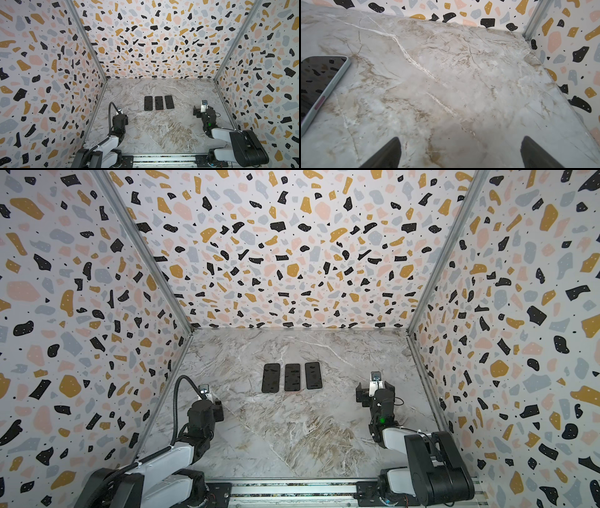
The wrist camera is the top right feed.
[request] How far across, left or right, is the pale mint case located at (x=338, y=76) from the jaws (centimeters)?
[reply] 21.5 cm left
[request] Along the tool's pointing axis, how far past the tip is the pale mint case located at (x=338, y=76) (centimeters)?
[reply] 13.3 cm
